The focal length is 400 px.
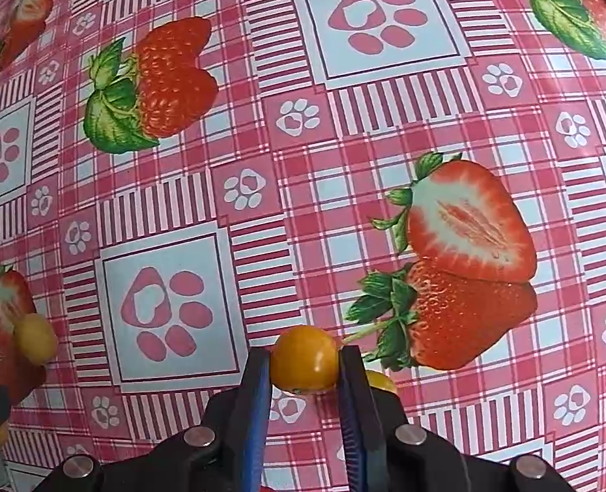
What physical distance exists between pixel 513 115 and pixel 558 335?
98 millimetres

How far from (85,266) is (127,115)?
83 mm

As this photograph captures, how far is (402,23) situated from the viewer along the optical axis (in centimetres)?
17.0

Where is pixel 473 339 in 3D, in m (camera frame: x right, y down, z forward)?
(0.069, 0.037, 0.149)

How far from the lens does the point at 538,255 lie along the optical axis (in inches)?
5.81

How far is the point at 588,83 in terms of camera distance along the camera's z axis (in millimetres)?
150

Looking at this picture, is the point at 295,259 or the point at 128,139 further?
the point at 128,139

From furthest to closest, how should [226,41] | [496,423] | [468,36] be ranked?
[226,41]
[468,36]
[496,423]

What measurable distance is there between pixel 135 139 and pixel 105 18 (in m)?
0.10

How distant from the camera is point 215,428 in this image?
0.08 meters

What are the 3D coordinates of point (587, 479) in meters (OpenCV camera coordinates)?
(0.134, 0.108, 0.128)

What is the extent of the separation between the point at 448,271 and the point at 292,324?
0.07m

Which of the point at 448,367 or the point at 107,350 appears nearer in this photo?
the point at 448,367

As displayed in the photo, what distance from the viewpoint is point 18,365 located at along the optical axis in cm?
19.1

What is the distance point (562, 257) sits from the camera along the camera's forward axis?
0.15 meters

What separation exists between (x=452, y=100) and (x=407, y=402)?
0.13 metres

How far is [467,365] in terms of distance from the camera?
5.82 inches

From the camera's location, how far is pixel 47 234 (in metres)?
0.20

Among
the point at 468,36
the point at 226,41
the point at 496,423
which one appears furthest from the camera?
the point at 226,41

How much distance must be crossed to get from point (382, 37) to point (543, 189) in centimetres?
10.2

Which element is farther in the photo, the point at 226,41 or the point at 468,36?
the point at 226,41

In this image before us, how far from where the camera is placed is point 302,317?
163mm

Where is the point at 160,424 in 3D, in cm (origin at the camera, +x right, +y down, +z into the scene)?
(-6.8, 8.5, 16.9)
